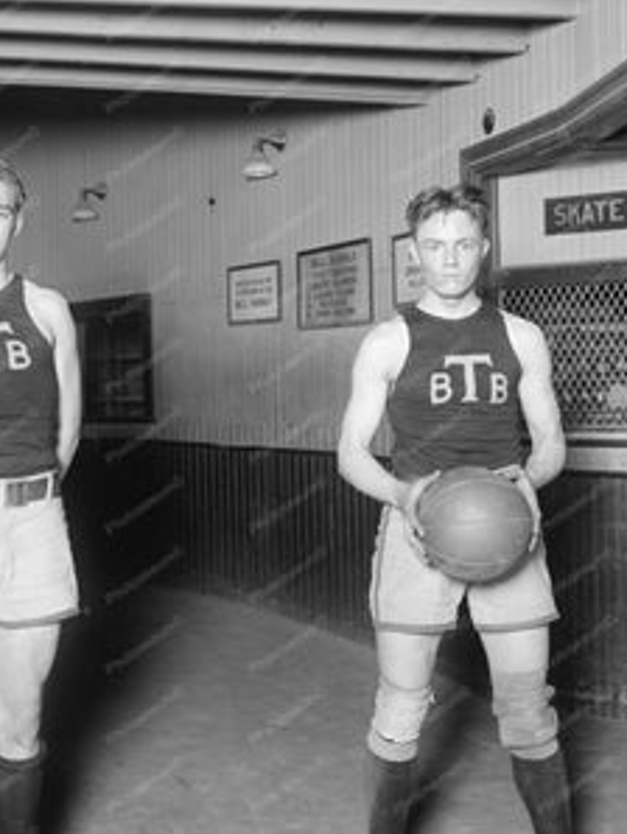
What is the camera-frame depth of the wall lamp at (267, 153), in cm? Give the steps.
Edges: (272, 132), (257, 181)
Actual size parallel to the image plane ≈ 26.7 cm
Apparent size = sqrt((272 - 257)^2 + (181 - 132)^2) = 51 px
Focal length ≈ 1300 px
Depth = focal length * actual size / apparent size = 1300 * 26.7 / 51 = 680.6 cm
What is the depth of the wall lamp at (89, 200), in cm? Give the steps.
Edges: (97, 182), (84, 223)
Actual size parallel to the image plane ≈ 28.9 cm
Apparent size = sqrt((97 - 84)^2 + (223 - 182)^2) = 43 px
Depth = focal length * actual size / apparent size = 1300 * 28.9 / 43 = 873.7 cm
